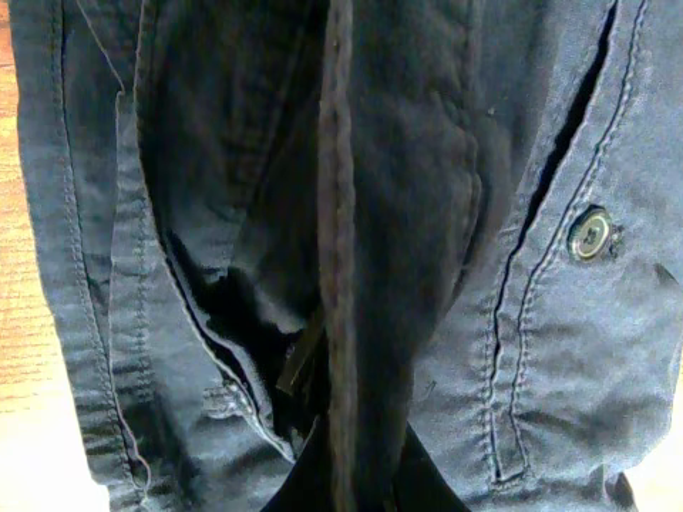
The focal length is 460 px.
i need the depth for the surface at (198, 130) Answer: Approximately 0.175 meters.
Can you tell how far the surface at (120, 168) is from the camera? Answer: Approximately 0.171 meters.
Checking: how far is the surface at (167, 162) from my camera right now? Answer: Approximately 0.174 meters.
